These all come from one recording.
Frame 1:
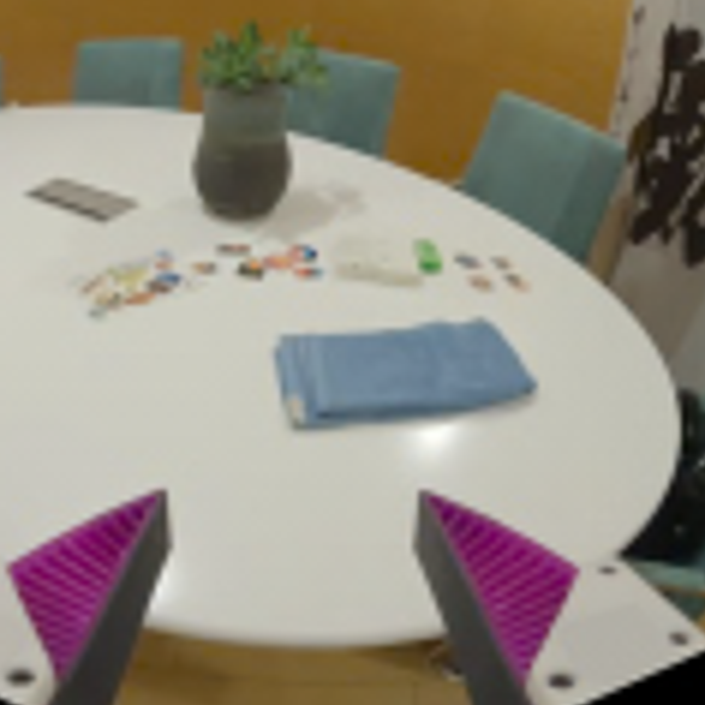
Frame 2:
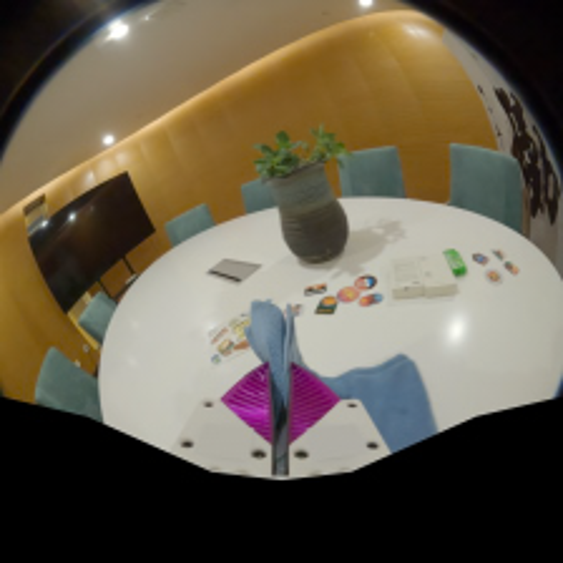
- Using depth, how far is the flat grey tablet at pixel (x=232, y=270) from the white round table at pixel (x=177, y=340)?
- 1.2ft.
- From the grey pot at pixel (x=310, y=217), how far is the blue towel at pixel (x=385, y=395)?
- 1.5ft.
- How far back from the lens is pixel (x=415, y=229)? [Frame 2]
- 2.0ft.
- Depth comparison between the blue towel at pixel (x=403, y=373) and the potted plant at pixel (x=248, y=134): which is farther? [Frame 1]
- The potted plant.
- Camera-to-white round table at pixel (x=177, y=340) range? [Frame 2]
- 2.0ft.
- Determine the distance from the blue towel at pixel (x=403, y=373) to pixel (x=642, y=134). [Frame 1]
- 4.3ft.
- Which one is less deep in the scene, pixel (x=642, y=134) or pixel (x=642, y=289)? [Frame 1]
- Pixel (x=642, y=134).
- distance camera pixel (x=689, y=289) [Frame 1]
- 5.2ft.
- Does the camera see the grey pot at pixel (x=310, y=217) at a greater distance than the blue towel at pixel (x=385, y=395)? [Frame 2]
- Yes.
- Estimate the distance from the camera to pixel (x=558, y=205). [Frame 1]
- 4.8ft.
